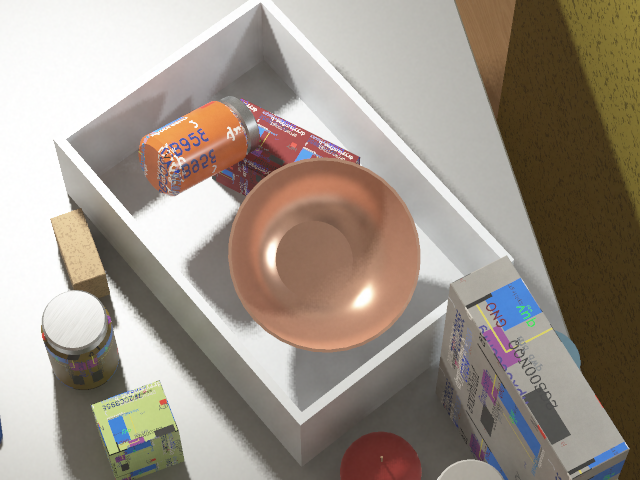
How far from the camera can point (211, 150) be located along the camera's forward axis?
2.03 m

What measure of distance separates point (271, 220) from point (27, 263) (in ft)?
0.86

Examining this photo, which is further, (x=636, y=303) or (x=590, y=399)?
(x=636, y=303)

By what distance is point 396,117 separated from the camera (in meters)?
2.20

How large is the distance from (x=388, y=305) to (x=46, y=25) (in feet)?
1.64

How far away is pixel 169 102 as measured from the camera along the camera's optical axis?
84.61 inches

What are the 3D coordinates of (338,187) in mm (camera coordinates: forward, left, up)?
(2061, -18, 51)

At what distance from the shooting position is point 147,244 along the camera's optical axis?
200.9 centimetres

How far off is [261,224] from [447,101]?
0.908 feet

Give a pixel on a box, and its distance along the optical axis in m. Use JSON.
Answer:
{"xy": [138, 432], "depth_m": 1.963}

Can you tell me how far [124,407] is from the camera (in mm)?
1973

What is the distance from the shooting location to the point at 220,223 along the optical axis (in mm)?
2147

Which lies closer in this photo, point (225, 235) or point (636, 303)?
point (225, 235)

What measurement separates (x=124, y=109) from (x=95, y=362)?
25.7 centimetres

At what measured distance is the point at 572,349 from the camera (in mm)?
2072

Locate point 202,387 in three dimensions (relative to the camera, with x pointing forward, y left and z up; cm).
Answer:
(207.7, 11.5, -14.4)

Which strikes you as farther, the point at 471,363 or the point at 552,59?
the point at 552,59

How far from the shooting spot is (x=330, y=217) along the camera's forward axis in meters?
2.08
